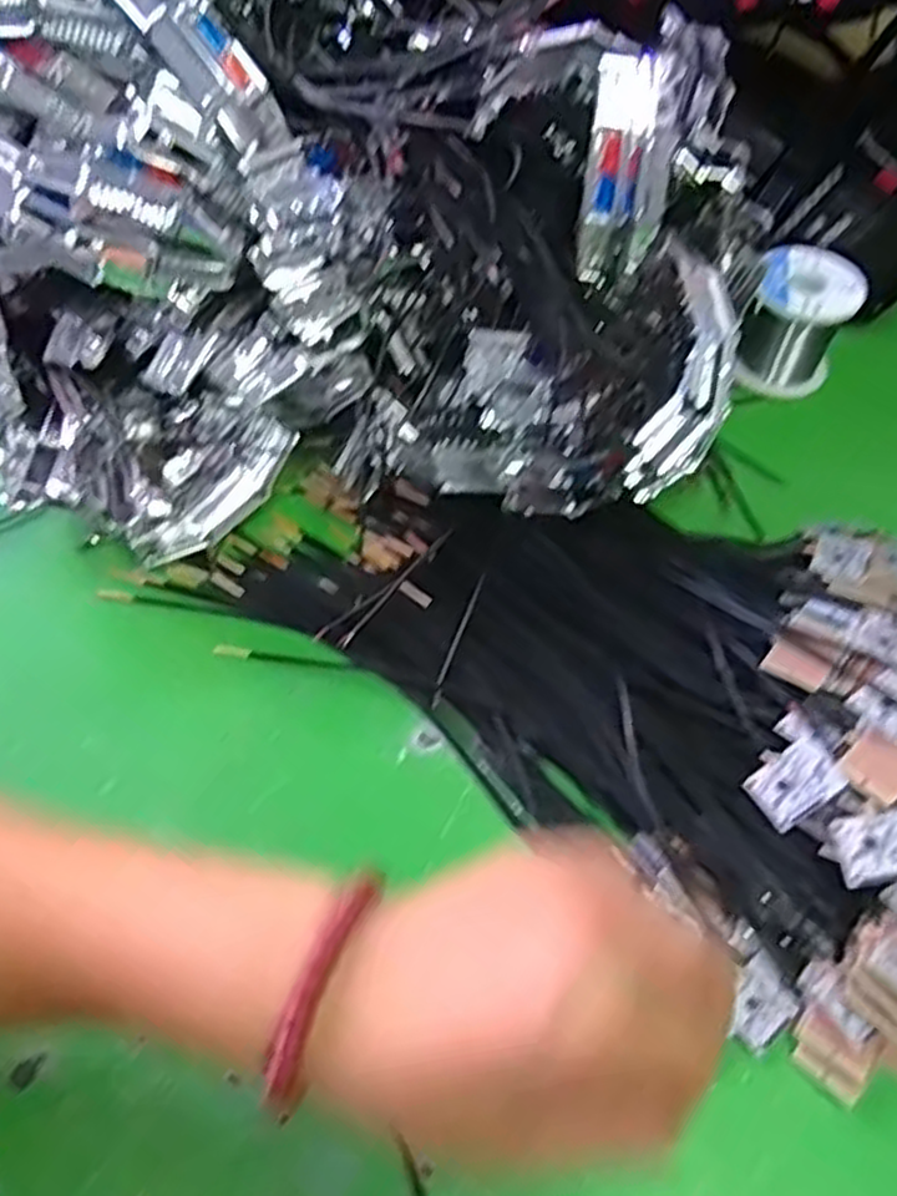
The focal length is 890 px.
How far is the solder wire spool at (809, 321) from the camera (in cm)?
53.5
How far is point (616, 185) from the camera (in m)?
0.405
